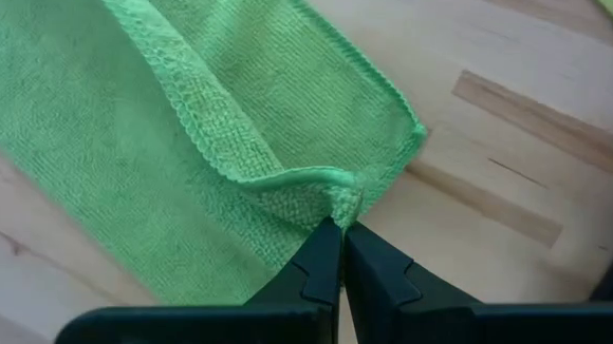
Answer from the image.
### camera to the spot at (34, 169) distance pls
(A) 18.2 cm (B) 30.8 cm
A

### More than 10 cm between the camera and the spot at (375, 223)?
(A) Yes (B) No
A

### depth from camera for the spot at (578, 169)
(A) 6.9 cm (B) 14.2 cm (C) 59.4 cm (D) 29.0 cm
B

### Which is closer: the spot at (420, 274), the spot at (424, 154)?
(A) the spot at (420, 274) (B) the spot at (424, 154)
A

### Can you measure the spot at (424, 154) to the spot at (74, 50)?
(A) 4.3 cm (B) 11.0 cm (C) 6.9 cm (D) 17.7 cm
D

